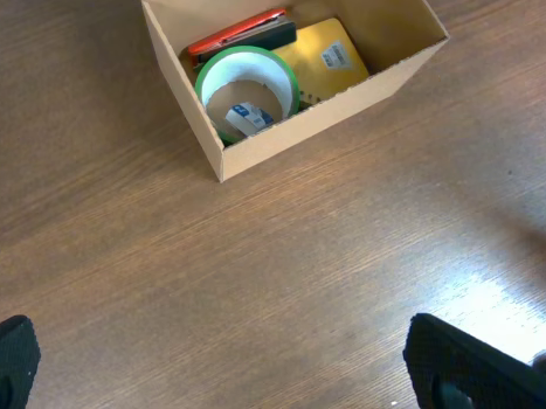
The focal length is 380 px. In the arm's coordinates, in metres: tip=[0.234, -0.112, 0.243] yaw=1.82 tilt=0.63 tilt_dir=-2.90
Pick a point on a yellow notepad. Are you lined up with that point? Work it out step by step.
Yellow notepad: pixel (323, 59)
Going straight down, the gripper lands at: (223, 285)
Offset right in the picture ~ 0.093 m
Offset up in the picture ~ 0.213 m
Picture right, in the arm's axes = (cos(yaw), sin(yaw)) = (cos(1.82), sin(1.82)) = (-0.247, 0.969)
Picture up, in the arm's axes = (-sin(yaw), cos(yaw)) = (-0.969, -0.247)
Move = offset right * picture right + offset up * picture up = 0.093 * (-0.247, 0.969) + 0.213 * (-0.969, -0.247) = (-0.229, 0.038) m
Goal = tip + move = (0.234, -0.112) + (-0.229, 0.038) = (0.005, -0.074) m
Length of the move = sqrt((-0.229)**2 + 0.038**2) = 0.232 m
Lined up (within 0.02 m)? 0.232 >= 0.02, so no
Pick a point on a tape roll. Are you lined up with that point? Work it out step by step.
Tape roll: pixel (242, 63)
Going straight down, the gripper lands at: (223, 285)
Offset right in the picture ~ 0.016 m
Offset up in the picture ~ 0.199 m
Picture right, in the arm's axes = (cos(yaw), sin(yaw)) = (cos(1.82), sin(1.82)) = (-0.247, 0.969)
Picture up, in the arm's axes = (-sin(yaw), cos(yaw)) = (-0.969, -0.247)
Move = offset right * picture right + offset up * picture up = 0.016 * (-0.247, 0.969) + 0.199 * (-0.969, -0.247) = (-0.197, -0.034) m
Goal = tip + move = (0.234, -0.112) + (-0.197, -0.034) = (0.037, -0.146) m
Length of the move = sqrt((-0.197)**2 + (-0.034)**2) = 0.200 m
Lined up (within 0.02 m)? 0.200 >= 0.02, so no
